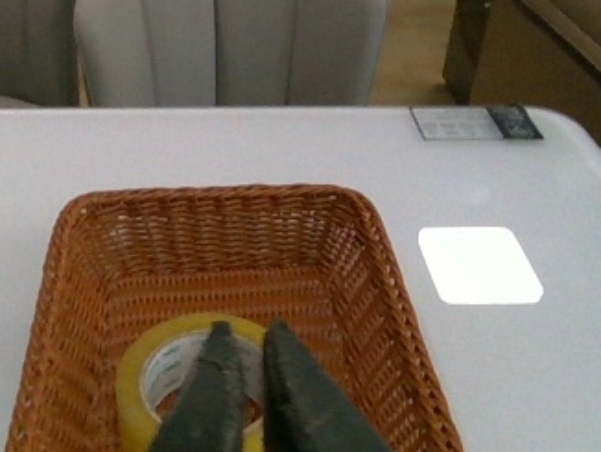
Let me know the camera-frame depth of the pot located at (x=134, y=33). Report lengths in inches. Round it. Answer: can't see any pot
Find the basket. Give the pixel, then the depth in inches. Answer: (x=63, y=371), 18 in
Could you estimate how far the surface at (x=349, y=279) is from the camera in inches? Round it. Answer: 22
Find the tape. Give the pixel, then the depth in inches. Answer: (x=155, y=392), 18 in
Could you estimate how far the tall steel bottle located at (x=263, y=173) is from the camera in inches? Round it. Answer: not in frame
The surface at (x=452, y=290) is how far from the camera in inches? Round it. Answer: 25
